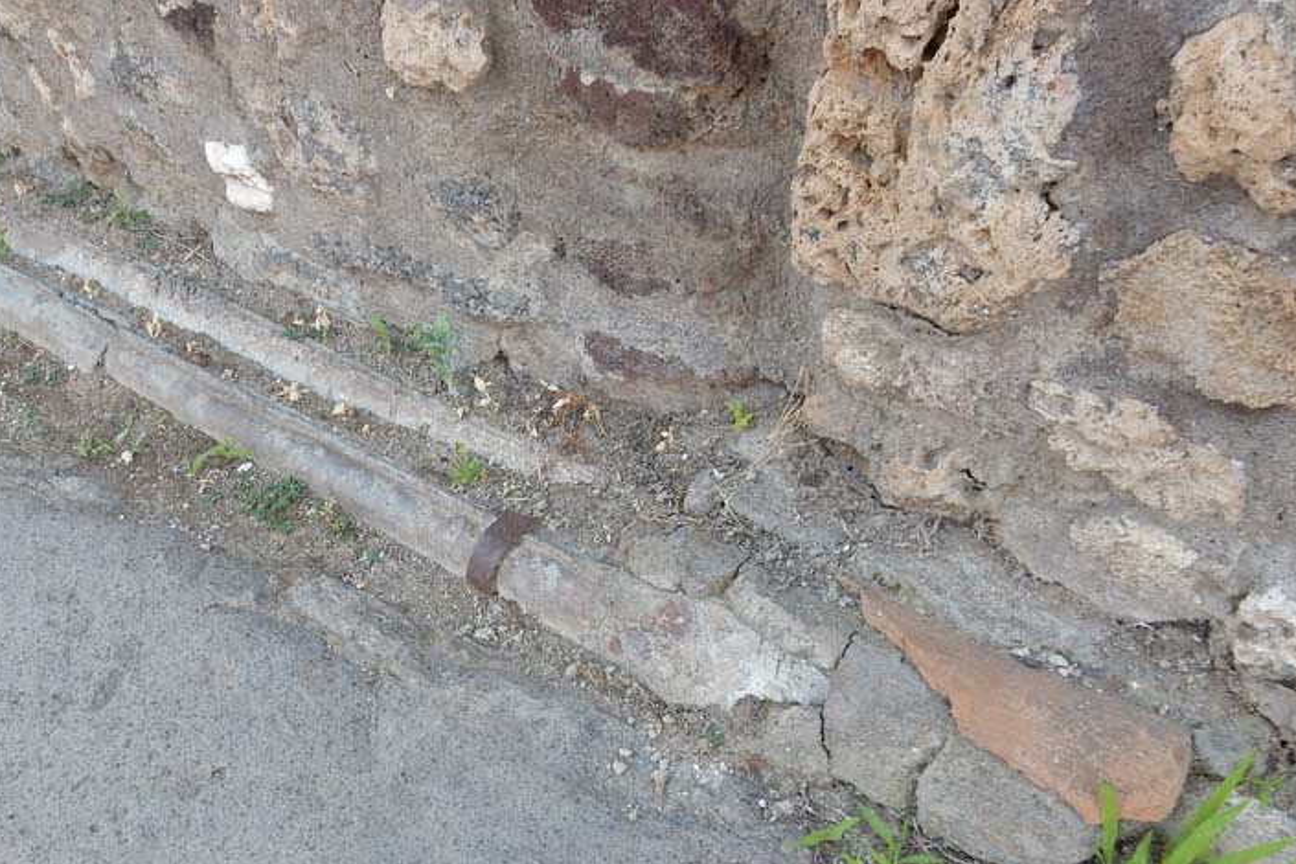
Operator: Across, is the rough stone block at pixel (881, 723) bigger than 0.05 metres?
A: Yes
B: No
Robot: A
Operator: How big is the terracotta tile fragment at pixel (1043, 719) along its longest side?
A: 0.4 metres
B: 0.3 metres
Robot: B
